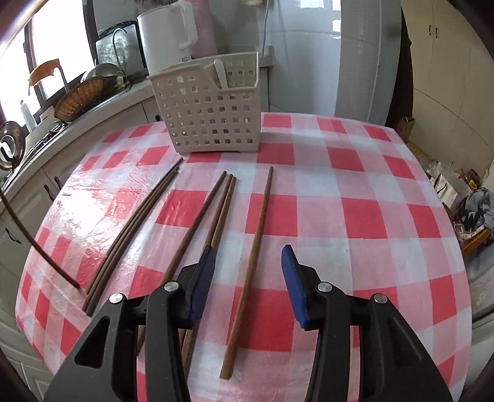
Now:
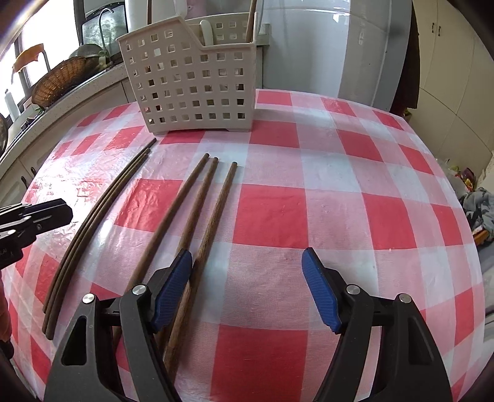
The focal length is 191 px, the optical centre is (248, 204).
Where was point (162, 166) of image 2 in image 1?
[190, 180]
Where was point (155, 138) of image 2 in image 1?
[182, 157]
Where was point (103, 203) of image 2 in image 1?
[144, 207]
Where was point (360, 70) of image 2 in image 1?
[354, 87]
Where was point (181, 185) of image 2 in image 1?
[206, 194]
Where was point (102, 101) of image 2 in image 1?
[124, 119]
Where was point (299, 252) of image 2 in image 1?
[290, 239]
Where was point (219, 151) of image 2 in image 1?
[234, 169]
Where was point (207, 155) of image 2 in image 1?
[225, 172]
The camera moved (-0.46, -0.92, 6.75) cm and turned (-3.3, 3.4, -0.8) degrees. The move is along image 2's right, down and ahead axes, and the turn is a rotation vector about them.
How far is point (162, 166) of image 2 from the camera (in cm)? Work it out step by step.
Match in image 1: (190, 180)
Lens distortion: too large to triangulate
Depth by eye ≈ 18.8 cm
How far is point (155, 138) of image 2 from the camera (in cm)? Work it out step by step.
Match in image 1: (182, 157)
Lens distortion: too large to triangulate
Depth by eye ≈ 21.8 cm
